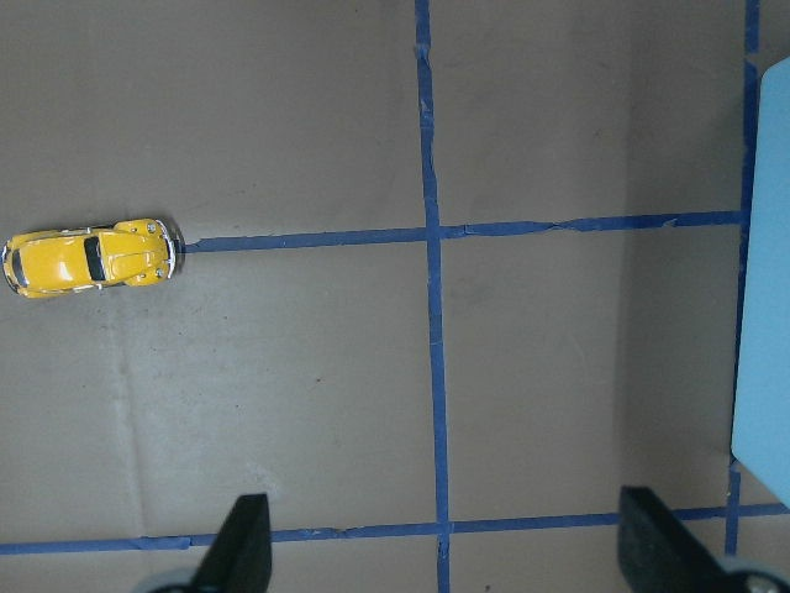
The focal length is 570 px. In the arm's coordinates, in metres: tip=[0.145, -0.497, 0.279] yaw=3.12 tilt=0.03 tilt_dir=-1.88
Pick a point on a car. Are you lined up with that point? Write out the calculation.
Car: at (47, 264)
Going straight down, the gripper lands at: (411, 339)
Gap right in the image ≈ -0.251 m
Gap up in the image ≈ 0.066 m
Image right, in the arm's axes = (cos(yaw), sin(yaw)) = (cos(3.12), sin(3.12)) = (-1.000, 0.022)
Image up, in the arm's axes = (-sin(yaw), cos(yaw)) = (-0.022, -1.000)
Move = gap right × image right + gap up × image up = -0.251 × (-1.000, 0.022) + 0.066 × (-0.022, -1.000) = (0.250, -0.072) m
Goal = tip + move = (0.145, -0.497) + (0.250, -0.072) = (0.395, -0.569) m
Distance to move = √(0.250² + (-0.072)²) = 0.260 m
Lined up (within 0.02 m)? 0.260 ≥ 0.02, so no
